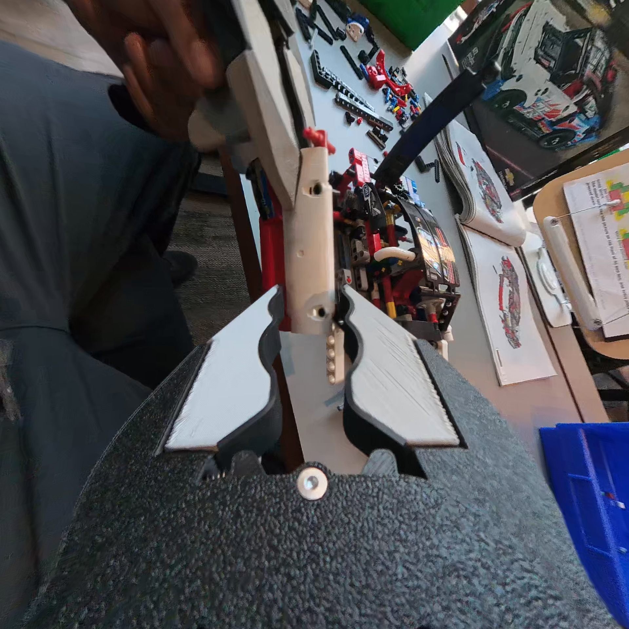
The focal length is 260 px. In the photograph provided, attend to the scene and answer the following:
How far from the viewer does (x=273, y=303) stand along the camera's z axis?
11.9 centimetres

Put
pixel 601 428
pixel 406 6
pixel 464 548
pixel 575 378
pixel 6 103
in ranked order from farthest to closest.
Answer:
1. pixel 575 378
2. pixel 406 6
3. pixel 601 428
4. pixel 6 103
5. pixel 464 548

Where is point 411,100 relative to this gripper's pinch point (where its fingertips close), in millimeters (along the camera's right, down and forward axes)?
(165, -349, 295)

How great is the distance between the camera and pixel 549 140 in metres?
0.53

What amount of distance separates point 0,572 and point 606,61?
0.96m

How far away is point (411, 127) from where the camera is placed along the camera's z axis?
0.645 ft

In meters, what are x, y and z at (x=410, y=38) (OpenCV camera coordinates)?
(0.179, -0.513, 0.491)

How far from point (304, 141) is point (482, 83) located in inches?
4.94

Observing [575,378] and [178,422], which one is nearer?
[178,422]

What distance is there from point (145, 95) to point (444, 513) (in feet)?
0.80

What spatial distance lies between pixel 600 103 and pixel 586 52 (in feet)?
0.34

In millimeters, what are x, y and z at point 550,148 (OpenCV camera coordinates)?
(472, -333, 528)

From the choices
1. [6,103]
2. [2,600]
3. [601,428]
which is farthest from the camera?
[601,428]

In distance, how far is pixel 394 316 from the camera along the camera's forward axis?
23.7 centimetres

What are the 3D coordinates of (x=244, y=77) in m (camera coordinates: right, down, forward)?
(-0.031, -0.104, 0.116)

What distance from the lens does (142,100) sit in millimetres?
168

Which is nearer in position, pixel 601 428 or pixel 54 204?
pixel 54 204

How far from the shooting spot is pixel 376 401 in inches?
2.87

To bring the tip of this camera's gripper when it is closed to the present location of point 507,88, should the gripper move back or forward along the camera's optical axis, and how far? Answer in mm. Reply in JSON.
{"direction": "forward", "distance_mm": 429}

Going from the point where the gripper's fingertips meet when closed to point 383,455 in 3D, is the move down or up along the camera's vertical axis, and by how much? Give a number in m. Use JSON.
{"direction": "down", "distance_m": 0.046}

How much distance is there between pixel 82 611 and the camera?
0.04 metres

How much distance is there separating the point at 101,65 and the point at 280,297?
1.29 metres

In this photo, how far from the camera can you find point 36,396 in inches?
7.39

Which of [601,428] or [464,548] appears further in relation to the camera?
[601,428]

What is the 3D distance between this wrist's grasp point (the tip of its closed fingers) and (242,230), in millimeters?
114

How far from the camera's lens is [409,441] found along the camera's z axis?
2.50 inches

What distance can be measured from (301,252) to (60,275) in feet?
0.83
